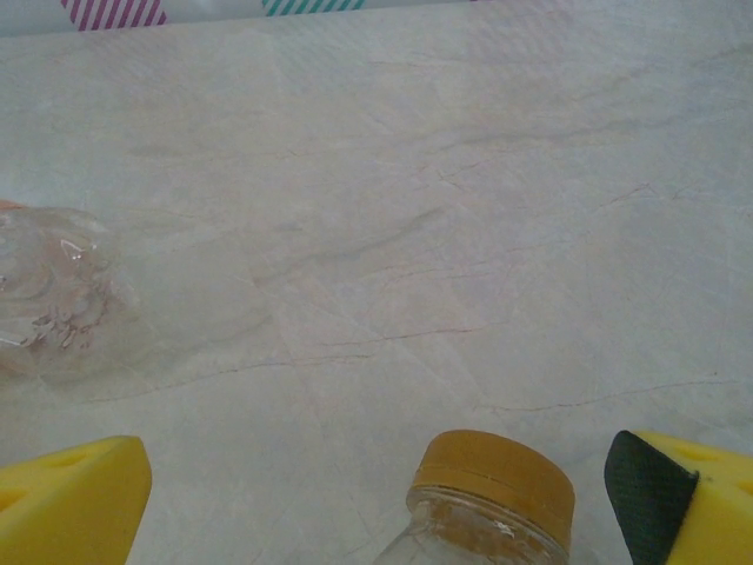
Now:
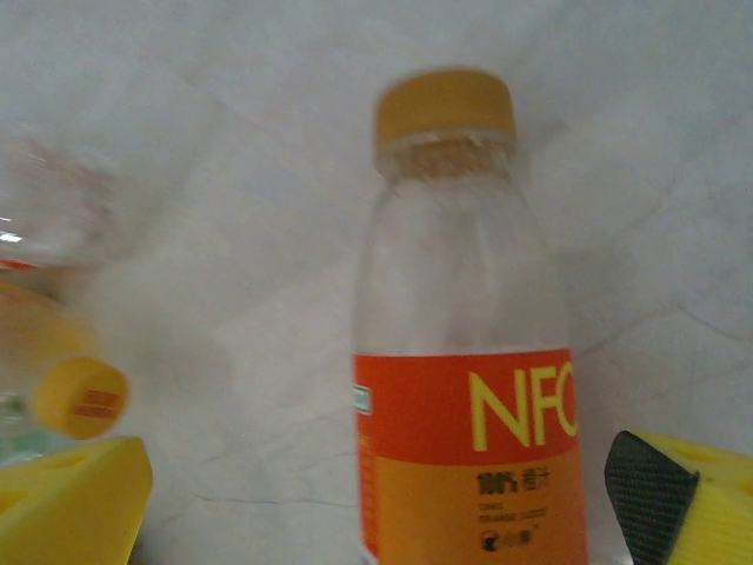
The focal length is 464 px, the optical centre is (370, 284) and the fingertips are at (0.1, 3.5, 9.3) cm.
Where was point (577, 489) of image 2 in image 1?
out of view
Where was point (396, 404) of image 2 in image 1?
out of view
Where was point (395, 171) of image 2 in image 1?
[424, 515]
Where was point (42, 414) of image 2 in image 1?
out of view
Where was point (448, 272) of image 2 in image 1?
out of view
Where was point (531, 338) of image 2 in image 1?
out of view
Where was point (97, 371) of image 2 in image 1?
out of view
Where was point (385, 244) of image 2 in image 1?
out of view
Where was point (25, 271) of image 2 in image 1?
out of view
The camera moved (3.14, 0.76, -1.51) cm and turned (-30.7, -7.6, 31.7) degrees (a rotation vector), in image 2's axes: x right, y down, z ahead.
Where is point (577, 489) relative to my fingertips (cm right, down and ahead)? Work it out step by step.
In image 1: out of view, so can't triangulate
Depth by eye ≈ 10.5 cm
Right of the camera = (x - centre x) * depth / focal length = (577 - 370) * 10.5 / 464 = 4.7 cm
Down from the camera = (y - centre y) * depth / focal length = (489 - 284) * 10.5 / 464 = 4.6 cm
Offset = (right, down, depth) - fingertips = (4.7, 4.6, 10.5) - (0.1, 3.5, 9.3) = (4.6, 1.1, 1.2) cm
Between the fingers? maybe
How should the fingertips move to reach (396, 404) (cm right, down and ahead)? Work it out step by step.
In image 1: out of view, so can't triangulate
Depth by eye ≈ 10.4 cm
Right of the camera = (x - centre x) * depth / focal length = (396 - 370) * 10.4 / 464 = 0.6 cm
Down from the camera = (y - centre y) * depth / focal length = (404 - 284) * 10.4 / 464 = 2.7 cm
Offset = (right, down, depth) - fingertips = (0.6, 2.7, 10.4) - (0.1, 3.5, 9.3) = (0.5, -0.8, 1.1) cm
Between the fingers? maybe
